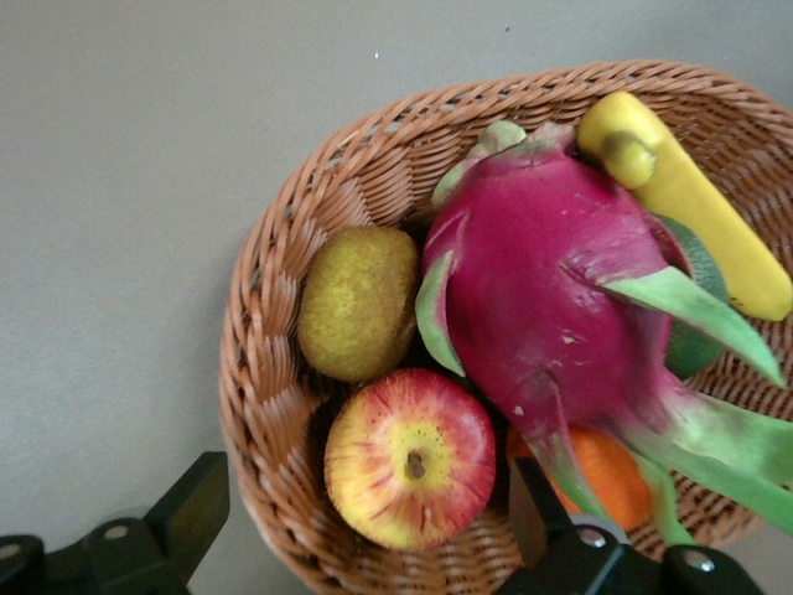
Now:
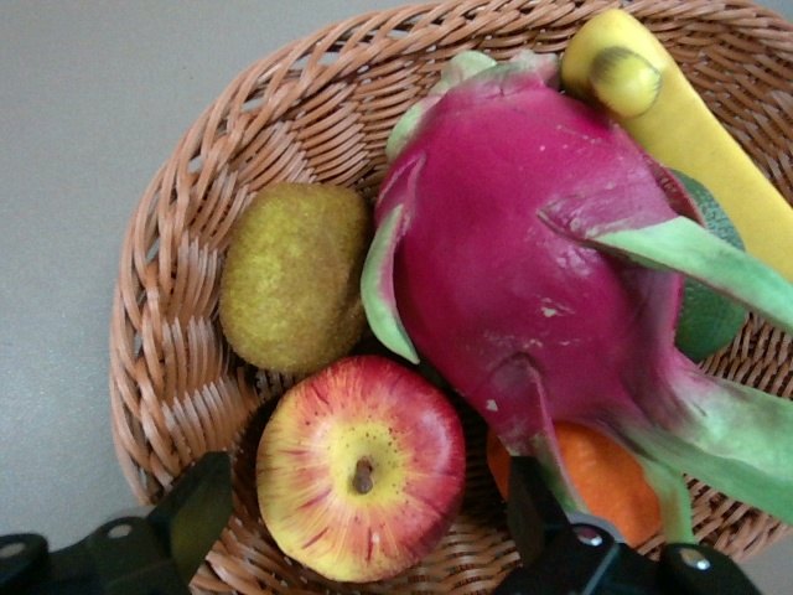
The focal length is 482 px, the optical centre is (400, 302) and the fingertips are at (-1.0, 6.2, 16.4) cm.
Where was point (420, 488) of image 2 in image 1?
[461, 475]
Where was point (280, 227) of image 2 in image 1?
[354, 265]
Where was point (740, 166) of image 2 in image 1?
[723, 214]
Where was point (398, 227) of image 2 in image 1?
[448, 268]
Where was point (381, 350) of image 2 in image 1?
[429, 364]
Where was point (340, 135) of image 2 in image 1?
[393, 185]
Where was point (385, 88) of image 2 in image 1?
[433, 149]
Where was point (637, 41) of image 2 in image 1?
[639, 123]
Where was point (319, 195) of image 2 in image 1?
[383, 239]
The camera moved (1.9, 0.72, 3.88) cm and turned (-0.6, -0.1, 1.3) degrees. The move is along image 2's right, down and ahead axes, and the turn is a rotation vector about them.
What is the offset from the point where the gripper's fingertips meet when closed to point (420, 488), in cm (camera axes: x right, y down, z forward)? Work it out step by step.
In image 1: (461, 475)
Lens distortion: small
Corrected for the turn = (461, 475) rotated by (0.6, 0.1, -1.3) degrees = (465, 468)
Parallax in x = 465 - 420 = 45 px
Pixels from centre = 465 - 400 = 65 px
Depth = (focal length × move right - pixels from centre × move ahead) / parallax = (482 × 1.9 - 65 × 3.88) / 45 = (915.8 - 252.2) / 45 = 663.6 / 45 = 14.7 cm
Right of the camera = (x - centre x) × depth / focal length = (420 - 400) × 14.7 / 482 = 0.6 cm
Down from the camera = (y - centre y) × depth / focal length = (488 - 302) × 14.7 / 482 = 5.7 cm
From the fingertips = (right, down, depth) - fingertips = (0.6, 5.7, 14.7) - (-1.0, 6.2, 16.4) = (1.6, -0.5, -1.7) cm
Would the fingertips close on that exact spot? yes
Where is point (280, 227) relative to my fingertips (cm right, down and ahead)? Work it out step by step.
In image 1: (354, 265)
Lens distortion: small
Corrected for the turn = (354, 265) rotated by (0.6, 0.1, -1.3) degrees = (354, 261)
Parallax in x = 354 - 280 = 74 px
Pixels from centre = 354 - 400 = -46 px
Depth = (focal length × move right - pixels from centre × move ahead) / parallax = (482 × 1.9 - (-46) × 3.88) / 74 = (915.8 - (-178.48)) / 74 = 1094.28 / 74 = 14.8 cm
Right of the camera = (x - centre x) × depth / focal length = (280 - 400) × 14.8 / 482 = -3.7 cm
Down from the camera = (y - centre y) × depth / focal length = (227 - 302) × 14.8 / 482 = -2.3 cm
From the fingertips = (right, down, depth) - fingertips = (-3.7, -2.3, 14.8) - (-1.0, 6.2, 16.4) = (-2.7, -8.5, -1.6) cm
Would the fingertips close on that exact spot? no
